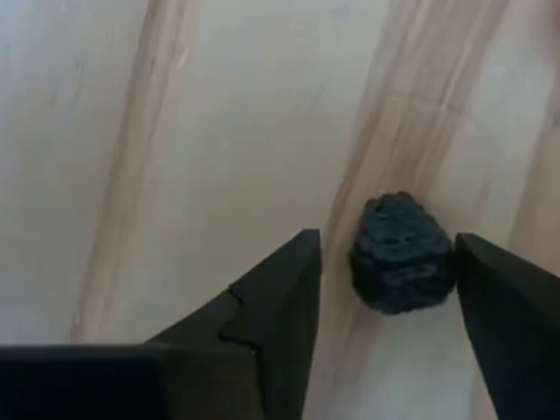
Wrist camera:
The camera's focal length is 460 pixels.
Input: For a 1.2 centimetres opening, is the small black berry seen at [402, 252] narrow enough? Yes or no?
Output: no
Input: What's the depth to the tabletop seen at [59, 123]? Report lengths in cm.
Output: ~11.1 centimetres
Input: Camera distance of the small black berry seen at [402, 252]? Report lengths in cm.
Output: ~9.4 centimetres
